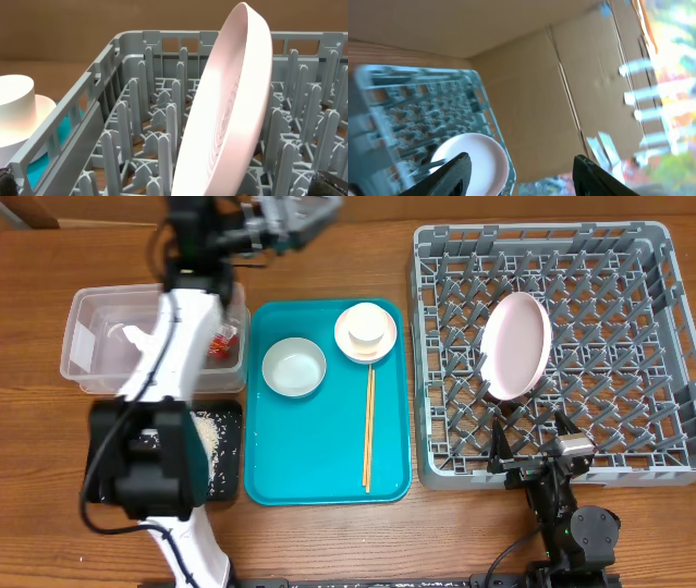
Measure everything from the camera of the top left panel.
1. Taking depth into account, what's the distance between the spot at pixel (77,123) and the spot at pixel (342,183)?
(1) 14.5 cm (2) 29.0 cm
(2) 29.0 cm
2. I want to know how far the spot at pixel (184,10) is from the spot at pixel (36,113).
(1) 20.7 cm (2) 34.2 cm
(2) 34.2 cm
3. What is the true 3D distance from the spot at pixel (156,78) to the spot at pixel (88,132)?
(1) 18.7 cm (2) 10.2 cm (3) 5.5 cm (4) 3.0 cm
(1) 18.7 cm
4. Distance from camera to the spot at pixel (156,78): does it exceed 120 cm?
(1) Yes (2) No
(2) No
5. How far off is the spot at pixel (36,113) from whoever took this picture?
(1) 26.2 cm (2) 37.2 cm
(2) 37.2 cm
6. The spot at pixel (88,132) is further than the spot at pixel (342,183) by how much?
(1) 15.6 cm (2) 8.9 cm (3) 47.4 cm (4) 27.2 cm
(4) 27.2 cm
